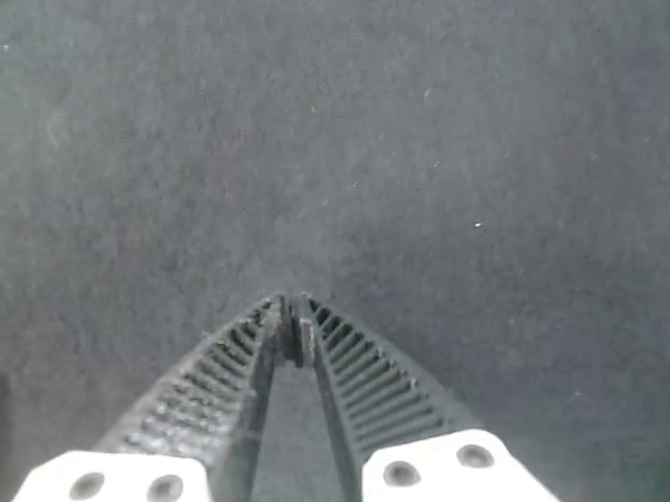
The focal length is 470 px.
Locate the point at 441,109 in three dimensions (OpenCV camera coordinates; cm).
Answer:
(3.8, -4.5, 16.0)

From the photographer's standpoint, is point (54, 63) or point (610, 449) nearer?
point (610, 449)

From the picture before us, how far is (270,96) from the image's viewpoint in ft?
0.54

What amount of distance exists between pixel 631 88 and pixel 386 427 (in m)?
0.14

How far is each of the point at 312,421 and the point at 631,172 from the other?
0.13 metres

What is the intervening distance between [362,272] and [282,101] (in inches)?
2.55

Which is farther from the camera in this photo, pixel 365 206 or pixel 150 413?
pixel 365 206

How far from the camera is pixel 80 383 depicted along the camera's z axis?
0.16 m

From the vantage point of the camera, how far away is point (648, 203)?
0.499 feet

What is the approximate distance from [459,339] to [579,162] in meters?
0.07

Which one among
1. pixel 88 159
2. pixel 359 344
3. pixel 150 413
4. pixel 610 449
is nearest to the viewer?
pixel 150 413

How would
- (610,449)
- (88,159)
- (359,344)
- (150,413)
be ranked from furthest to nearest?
(88,159) → (610,449) → (359,344) → (150,413)

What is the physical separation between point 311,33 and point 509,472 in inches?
5.73

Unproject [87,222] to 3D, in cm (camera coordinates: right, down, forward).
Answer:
(-8.3, -0.7, 16.4)

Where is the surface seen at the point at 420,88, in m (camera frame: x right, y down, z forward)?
(0.031, -0.053, 0.161)

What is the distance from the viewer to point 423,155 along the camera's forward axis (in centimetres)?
15.8

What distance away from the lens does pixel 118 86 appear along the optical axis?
0.17m

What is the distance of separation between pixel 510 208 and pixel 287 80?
3.41 inches

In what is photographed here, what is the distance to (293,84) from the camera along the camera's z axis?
0.538 feet

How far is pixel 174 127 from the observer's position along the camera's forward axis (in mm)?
165

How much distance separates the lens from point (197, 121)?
16.5 centimetres

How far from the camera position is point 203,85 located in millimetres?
166

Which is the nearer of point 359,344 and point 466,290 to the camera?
point 359,344
